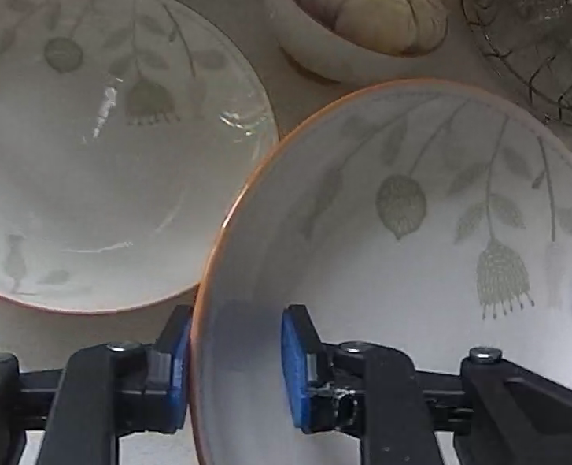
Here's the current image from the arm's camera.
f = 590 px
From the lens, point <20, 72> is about 11 in away.
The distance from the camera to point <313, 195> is 7 in.
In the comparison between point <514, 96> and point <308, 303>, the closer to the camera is point <308, 303>.
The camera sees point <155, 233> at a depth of 11 in.
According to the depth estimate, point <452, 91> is 7 in from the camera.
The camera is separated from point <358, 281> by 8 in.
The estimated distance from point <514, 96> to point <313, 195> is 13 in.
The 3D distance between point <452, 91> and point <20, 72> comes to 8 in.
